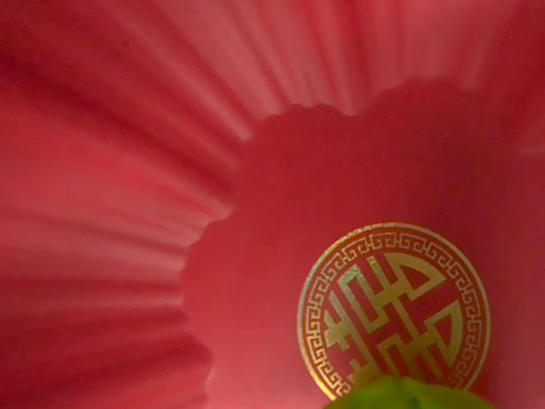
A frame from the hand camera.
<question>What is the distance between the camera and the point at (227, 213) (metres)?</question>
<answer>0.136 meters</answer>
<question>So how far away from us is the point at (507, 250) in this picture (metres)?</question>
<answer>0.105 meters</answer>
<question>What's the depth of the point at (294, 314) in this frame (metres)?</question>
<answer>0.129 meters</answer>
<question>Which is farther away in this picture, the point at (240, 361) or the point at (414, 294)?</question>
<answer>The point at (240, 361)</answer>
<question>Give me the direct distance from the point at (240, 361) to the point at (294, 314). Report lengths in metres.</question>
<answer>0.024 meters</answer>
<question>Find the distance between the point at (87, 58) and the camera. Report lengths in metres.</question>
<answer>0.121 meters</answer>
